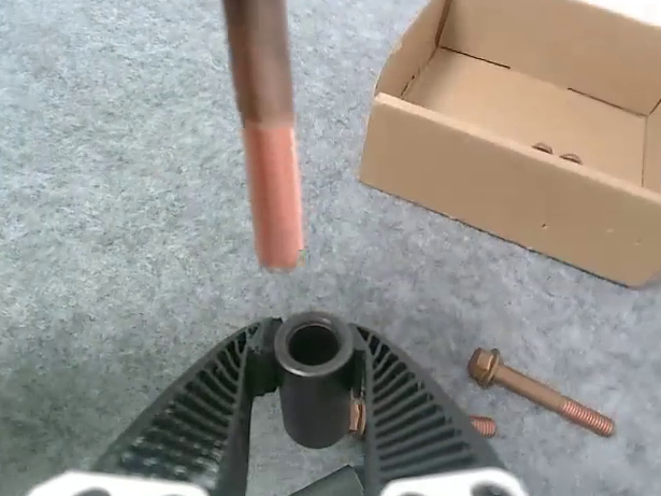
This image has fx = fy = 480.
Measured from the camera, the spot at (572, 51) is 377mm away.
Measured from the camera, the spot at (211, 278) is 268mm away.
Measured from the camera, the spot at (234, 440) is 89mm away.
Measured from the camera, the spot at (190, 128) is 332mm away.
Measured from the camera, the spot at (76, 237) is 273mm away.
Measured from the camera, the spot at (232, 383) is 99mm away.
